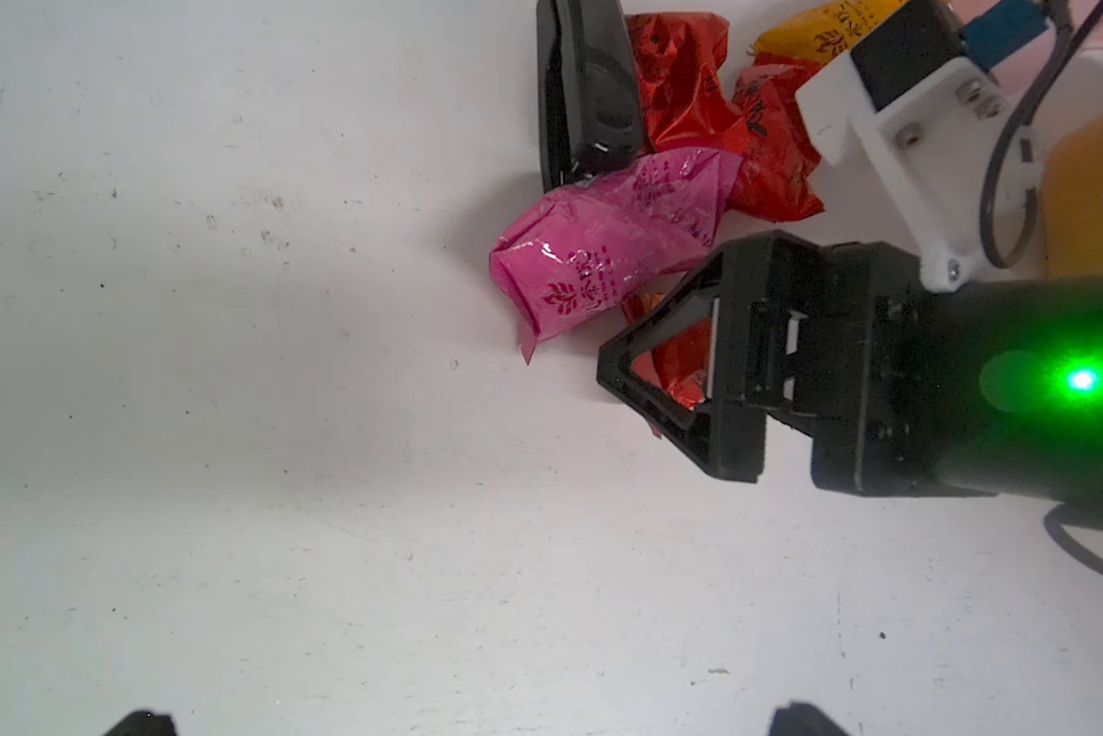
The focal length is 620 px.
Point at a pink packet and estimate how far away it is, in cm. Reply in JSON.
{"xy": [613, 231], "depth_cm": 25.0}
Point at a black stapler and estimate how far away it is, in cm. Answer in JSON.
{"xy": [589, 92], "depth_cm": 26.2}
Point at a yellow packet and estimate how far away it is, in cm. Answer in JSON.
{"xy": [817, 33], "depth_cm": 31.2}
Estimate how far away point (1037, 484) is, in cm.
15.2
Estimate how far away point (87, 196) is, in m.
0.244
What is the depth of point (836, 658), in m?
0.290
